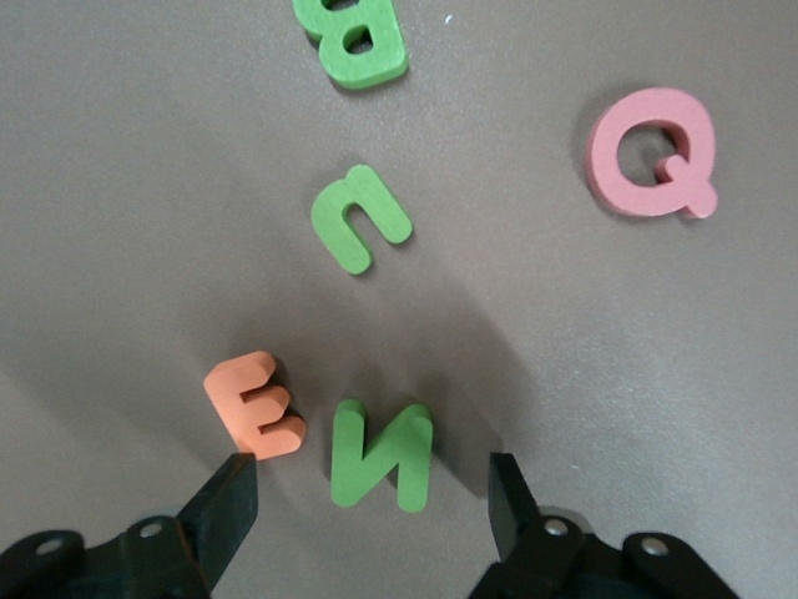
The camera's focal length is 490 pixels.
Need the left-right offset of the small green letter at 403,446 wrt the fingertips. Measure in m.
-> right: 0.010 meters
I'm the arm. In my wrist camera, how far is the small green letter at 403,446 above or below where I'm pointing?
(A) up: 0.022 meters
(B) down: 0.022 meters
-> A
